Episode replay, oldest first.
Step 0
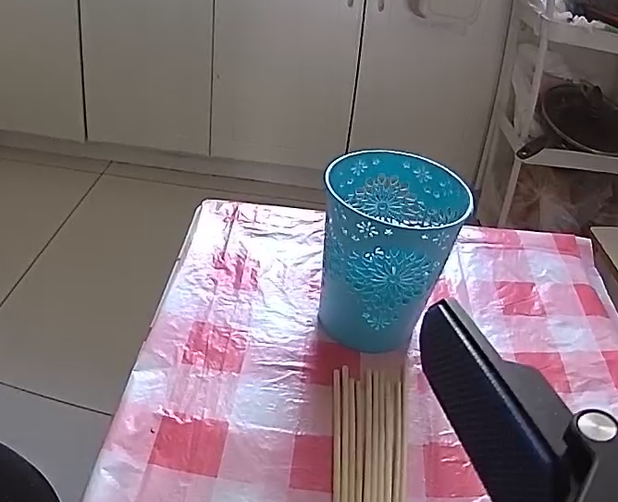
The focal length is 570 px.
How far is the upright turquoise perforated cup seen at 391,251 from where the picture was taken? 47.0 centimetres
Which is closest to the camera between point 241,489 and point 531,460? point 531,460
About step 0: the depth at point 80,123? 151.3 centimetres
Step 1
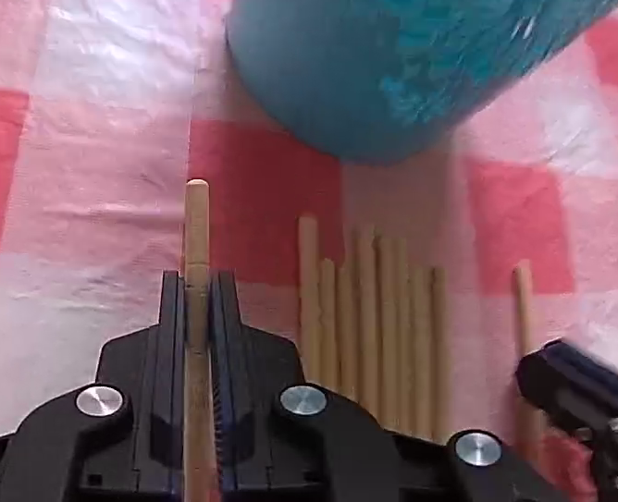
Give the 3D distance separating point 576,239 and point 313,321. 14.4 centimetres
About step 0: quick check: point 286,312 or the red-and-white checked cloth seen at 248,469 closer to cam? the red-and-white checked cloth seen at 248,469
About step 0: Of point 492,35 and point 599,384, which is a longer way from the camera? point 492,35
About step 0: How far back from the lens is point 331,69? 137.5 centimetres
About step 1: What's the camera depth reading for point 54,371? 15.6 centimetres
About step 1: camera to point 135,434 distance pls 7.6 centimetres
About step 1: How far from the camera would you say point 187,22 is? 21.1 centimetres
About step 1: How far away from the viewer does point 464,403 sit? 20.6 centimetres
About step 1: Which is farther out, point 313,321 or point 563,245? point 563,245
